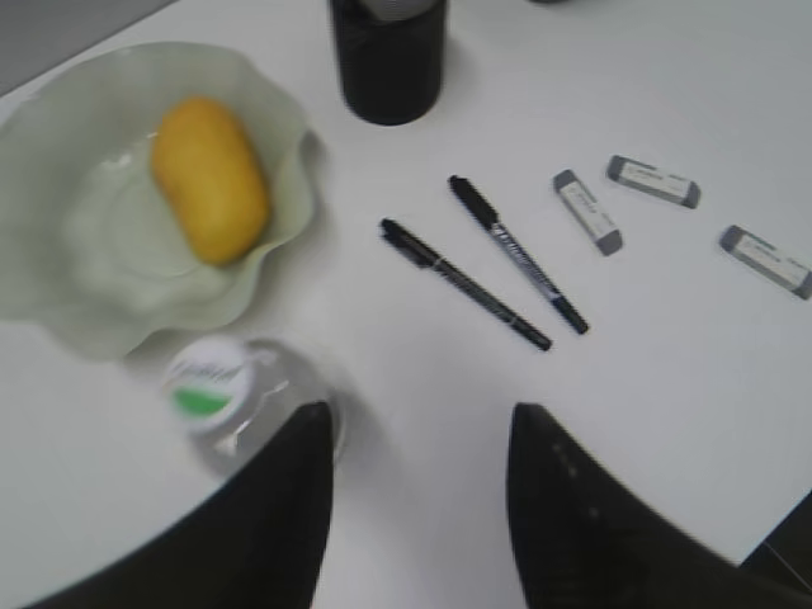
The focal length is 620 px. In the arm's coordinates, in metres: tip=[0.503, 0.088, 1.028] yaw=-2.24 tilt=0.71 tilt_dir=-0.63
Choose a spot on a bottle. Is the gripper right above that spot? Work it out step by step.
Bottle: pixel (232, 392)
Where the gripper would land: (426, 491)
Offset right in the picture ~ -0.066 m
Offset up in the picture ~ 0.029 m
Picture right, in the arm's axes = (cos(yaw), sin(yaw)) = (cos(-2.24), sin(-2.24)) = (-0.620, -0.784)
Picture up, in the arm's axes = (-sin(yaw), cos(yaw)) = (0.784, -0.620)
Move = offset right * picture right + offset up * picture up = -0.066 * (-0.620, -0.784) + 0.029 * (0.784, -0.620) = (0.064, 0.034) m
Target = tip + move = (0.503, 0.088) + (0.064, 0.034) = (0.567, 0.122) m
Distance to move = sqrt(0.064**2 + 0.034**2) = 0.072 m
Lined up (within 0.02 m)? 0.072 >= 0.02, so no
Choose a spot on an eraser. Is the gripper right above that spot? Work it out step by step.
Eraser: pixel (571, 189)
Where the gripper would land: (426, 491)
Offset right in the picture ~ 0.100 m
Offset up in the picture ~ 0.195 m
Picture right, in the arm's axes = (cos(yaw), sin(yaw)) = (cos(-2.24), sin(-2.24)) = (-0.620, -0.784)
Picture up, in the arm's axes = (-sin(yaw), cos(yaw)) = (0.784, -0.620)
Move = offset right * picture right + offset up * picture up = 0.100 * (-0.620, -0.784) + 0.195 * (0.784, -0.620) = (0.091, -0.199) m
Target = tip + move = (0.503, 0.088) + (0.091, -0.199) = (0.594, -0.111) m
Distance to move = sqrt(0.091**2 + (-0.199)**2) = 0.219 m
Lined up (within 0.02 m)? 0.219 >= 0.02, so no
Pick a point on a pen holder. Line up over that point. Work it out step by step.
Pen holder: pixel (390, 60)
Where the gripper would land: (426, 491)
Offset right in the picture ~ -0.021 m
Offset up in the picture ~ 0.259 m
Picture right, in the arm's axes = (cos(yaw), sin(yaw)) = (cos(-2.24), sin(-2.24)) = (-0.620, -0.784)
Picture up, in the arm's axes = (-sin(yaw), cos(yaw)) = (0.784, -0.620)
Move = offset right * picture right + offset up * picture up = -0.021 * (-0.620, -0.784) + 0.259 * (0.784, -0.620) = (0.216, -0.144) m
Target = tip + move = (0.503, 0.088) + (0.216, -0.144) = (0.719, -0.056) m
Distance to move = sqrt(0.216**2 + (-0.144)**2) = 0.260 m
Lined up already (within 0.02 m)? 0.260 >= 0.02, so no
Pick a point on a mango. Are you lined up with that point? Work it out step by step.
Mango: pixel (207, 171)
Where the gripper would land: (426, 491)
Offset right in the picture ~ -0.132 m
Offset up in the picture ~ 0.183 m
Picture right, in the arm's axes = (cos(yaw), sin(yaw)) = (cos(-2.24), sin(-2.24)) = (-0.620, -0.784)
Picture up, in the arm's axes = (-sin(yaw), cos(yaw)) = (0.784, -0.620)
Move = offset right * picture right + offset up * picture up = -0.132 * (-0.620, -0.784) + 0.183 * (0.784, -0.620) = (0.225, -0.010) m
Target = tip + move = (0.503, 0.088) + (0.225, -0.010) = (0.728, 0.078) m
Distance to move = sqrt(0.225**2 + (-0.010)**2) = 0.225 m
Lined up (within 0.02 m)? 0.225 >= 0.02, so no
